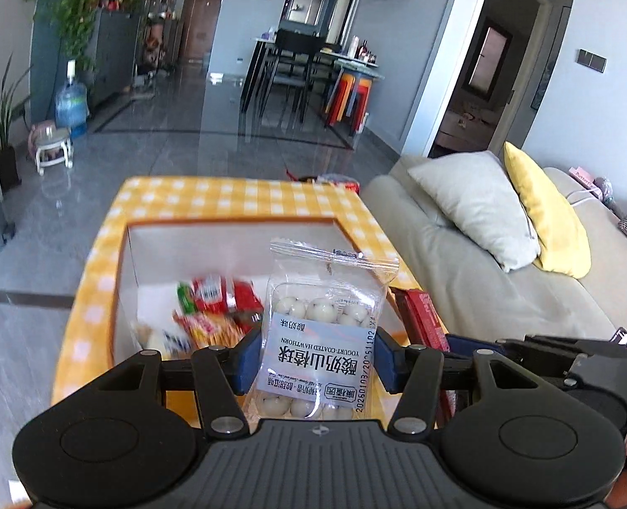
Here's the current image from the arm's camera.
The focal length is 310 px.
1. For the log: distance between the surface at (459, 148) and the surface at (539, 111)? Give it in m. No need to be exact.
2.1
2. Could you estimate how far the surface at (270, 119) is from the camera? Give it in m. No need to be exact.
2.7
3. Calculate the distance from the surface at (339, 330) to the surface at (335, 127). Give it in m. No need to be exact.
3.0
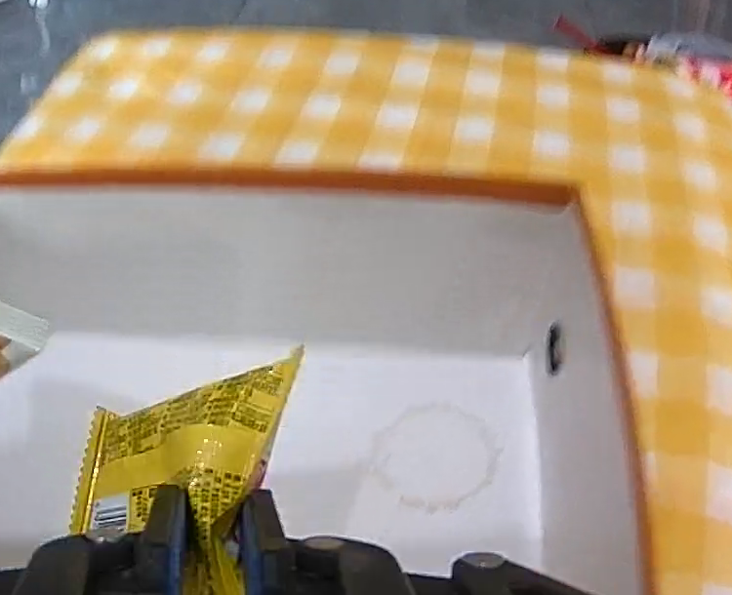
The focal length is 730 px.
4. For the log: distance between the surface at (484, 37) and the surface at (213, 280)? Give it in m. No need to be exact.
1.3
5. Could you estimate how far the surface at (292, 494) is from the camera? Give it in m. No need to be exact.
0.3
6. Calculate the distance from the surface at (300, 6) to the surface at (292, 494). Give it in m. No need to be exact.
1.5
